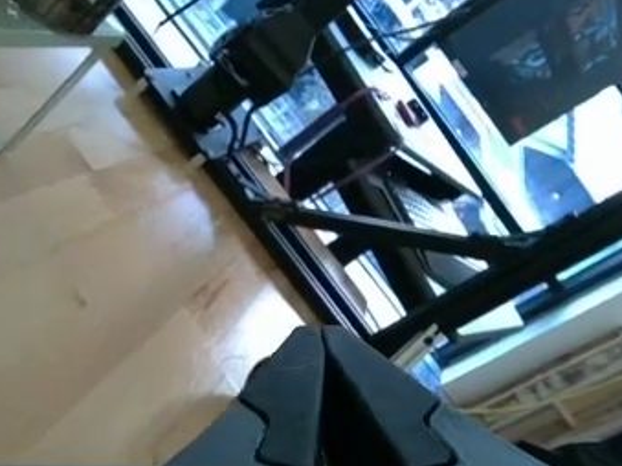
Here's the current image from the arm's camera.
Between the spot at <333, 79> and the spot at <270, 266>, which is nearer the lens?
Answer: The spot at <270, 266>
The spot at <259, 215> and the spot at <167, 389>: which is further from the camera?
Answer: The spot at <259, 215>
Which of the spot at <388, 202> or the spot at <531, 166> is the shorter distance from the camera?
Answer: The spot at <388, 202>
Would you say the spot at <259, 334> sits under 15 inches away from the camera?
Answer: No
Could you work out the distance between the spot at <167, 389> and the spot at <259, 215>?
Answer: About 12.1 inches
